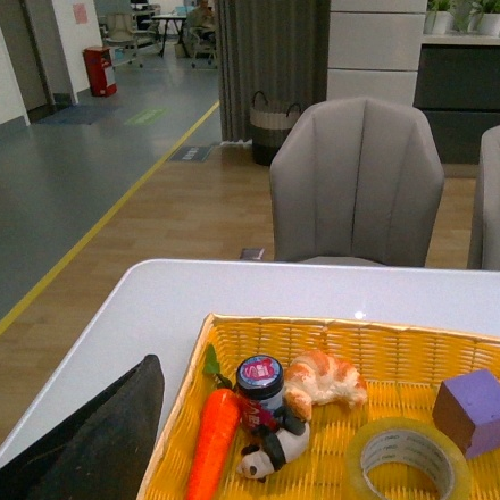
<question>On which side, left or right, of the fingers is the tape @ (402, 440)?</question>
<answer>right</answer>
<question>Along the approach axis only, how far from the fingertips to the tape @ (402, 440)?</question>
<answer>Still 0.216 m.</answer>
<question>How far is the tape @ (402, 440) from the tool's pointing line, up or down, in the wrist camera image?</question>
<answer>That's 0.277 m down, gripper frame.</answer>
